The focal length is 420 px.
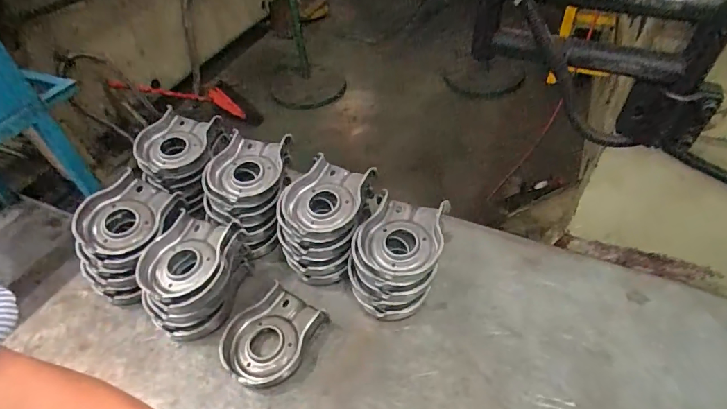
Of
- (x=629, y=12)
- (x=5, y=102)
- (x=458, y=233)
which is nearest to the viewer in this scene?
(x=629, y=12)

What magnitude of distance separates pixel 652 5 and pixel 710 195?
0.960ft

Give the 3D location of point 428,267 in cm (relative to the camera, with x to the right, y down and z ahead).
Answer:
(7.8, 7.6, 50.3)

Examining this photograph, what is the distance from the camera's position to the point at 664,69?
1.284 feet

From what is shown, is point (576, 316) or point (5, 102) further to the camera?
point (5, 102)

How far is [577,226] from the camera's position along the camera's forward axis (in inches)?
24.78

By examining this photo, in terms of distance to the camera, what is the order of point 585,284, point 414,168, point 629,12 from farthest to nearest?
point 414,168 > point 585,284 > point 629,12

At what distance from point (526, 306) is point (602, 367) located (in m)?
0.105

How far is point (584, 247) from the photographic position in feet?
2.116

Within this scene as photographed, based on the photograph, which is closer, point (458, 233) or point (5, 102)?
point (458, 233)

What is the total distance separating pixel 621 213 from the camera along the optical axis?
58.9 cm

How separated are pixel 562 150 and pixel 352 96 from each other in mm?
1319

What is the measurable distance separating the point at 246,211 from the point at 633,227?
54.5 centimetres

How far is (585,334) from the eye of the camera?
1.699 ft

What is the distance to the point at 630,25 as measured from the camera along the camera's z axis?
38.6 cm

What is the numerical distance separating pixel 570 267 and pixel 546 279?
0.042 meters

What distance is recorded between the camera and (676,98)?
40.1 centimetres

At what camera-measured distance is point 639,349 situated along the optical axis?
1.642 feet

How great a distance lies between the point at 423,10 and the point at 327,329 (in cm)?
230.5

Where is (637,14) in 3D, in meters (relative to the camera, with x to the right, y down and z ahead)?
(0.244, -0.170, 0.374)

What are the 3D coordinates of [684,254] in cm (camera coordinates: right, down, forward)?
(44.8, 7.0, 58.6)

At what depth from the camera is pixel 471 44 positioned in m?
2.436
